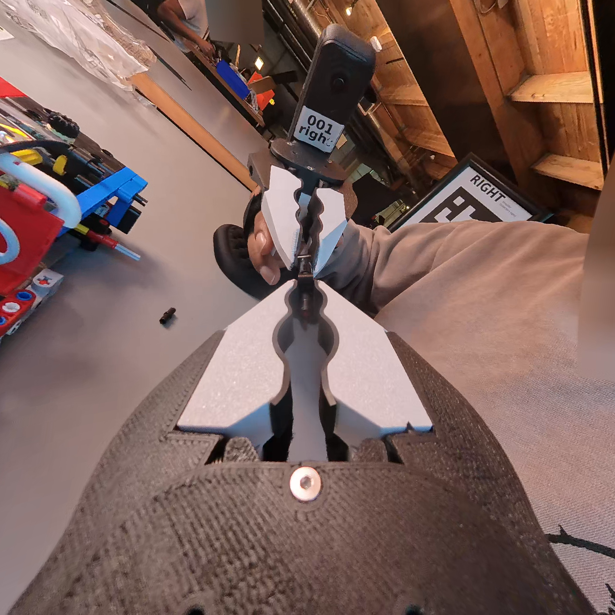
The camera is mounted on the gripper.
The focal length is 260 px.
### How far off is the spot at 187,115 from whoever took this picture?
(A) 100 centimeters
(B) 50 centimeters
B

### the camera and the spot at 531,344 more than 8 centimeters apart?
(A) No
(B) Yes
B

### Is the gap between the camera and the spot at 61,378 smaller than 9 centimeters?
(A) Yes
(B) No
B

